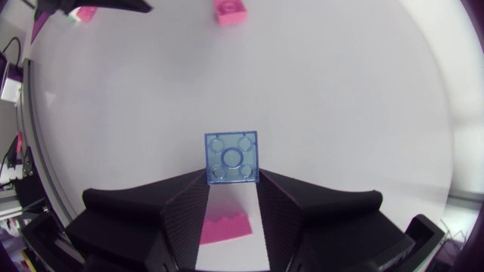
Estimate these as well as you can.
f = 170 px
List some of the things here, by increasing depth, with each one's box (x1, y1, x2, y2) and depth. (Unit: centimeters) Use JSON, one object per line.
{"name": "pink toy brick", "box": [200, 213, 253, 245], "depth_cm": 13.2}
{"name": "pink toy brick", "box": [213, 0, 247, 26], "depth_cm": 15.7}

